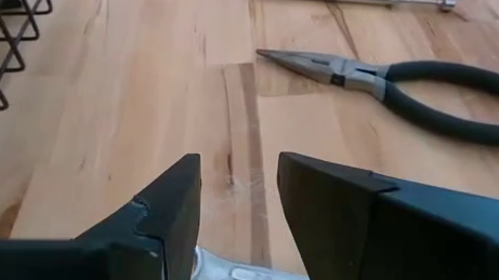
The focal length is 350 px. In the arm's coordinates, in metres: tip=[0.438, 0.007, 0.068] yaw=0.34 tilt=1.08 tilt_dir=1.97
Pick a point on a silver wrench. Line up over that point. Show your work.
Silver wrench: at (249, 276)
Where the gripper would land: (251, 246)
Offset right in the picture ≈ -0.002 m
Offset up in the picture ≈ -0.013 m
Picture right, in the arm's axes = (cos(yaw), sin(yaw)) = (cos(0.34), sin(0.34)) = (0.943, 0.333)
Picture up, in the arm's axes = (-sin(yaw), cos(yaw)) = (-0.333, 0.943)
Move = offset right × picture right + offset up × picture up = -0.002 × (0.943, 0.333) + (-0.013) × (-0.333, 0.943) = (0.002, -0.013) m
Goal = tip + move = (0.438, 0.007) + (0.002, -0.013) = (0.440, -0.006) m
Length of the move = √(0.002² + (-0.013)²) = 0.013 m
Lined up before moving (within 0.02 m)? 0.013 < 0.02, so yes
